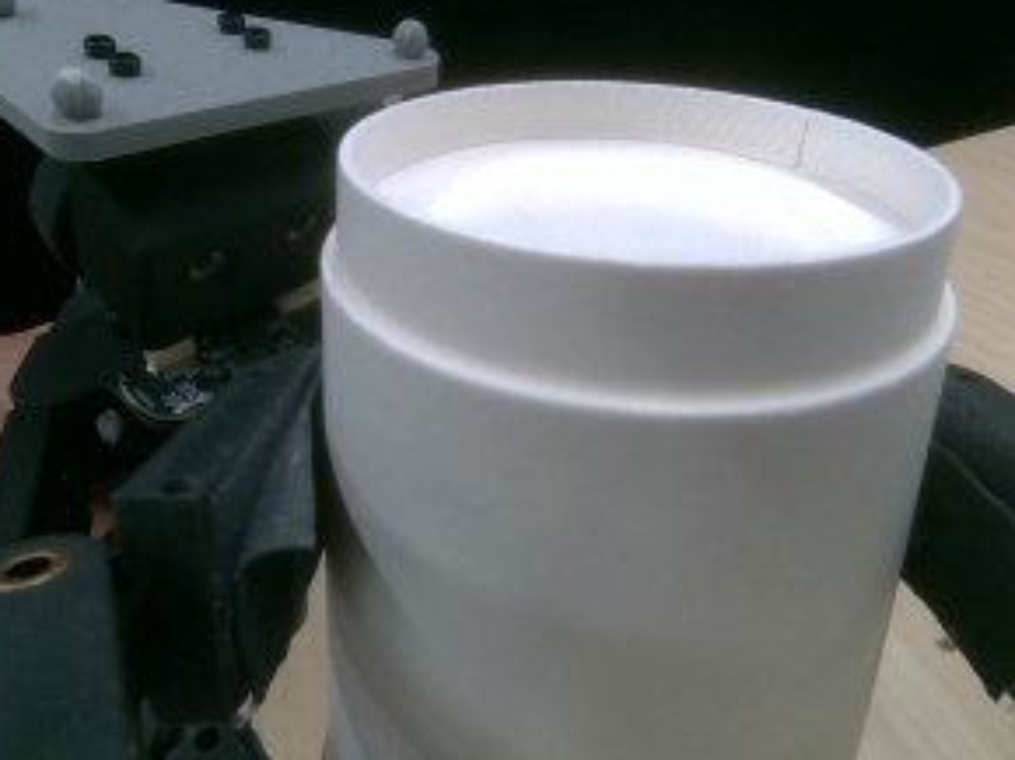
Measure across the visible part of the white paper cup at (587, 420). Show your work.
Real size ≈ 5.5 cm
Edge pixels: (327, 420), (932, 420)
Size in the image = 932 - 327 = 605 px
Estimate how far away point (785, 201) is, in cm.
8.2
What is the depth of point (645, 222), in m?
0.077
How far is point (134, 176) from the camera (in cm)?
12.1
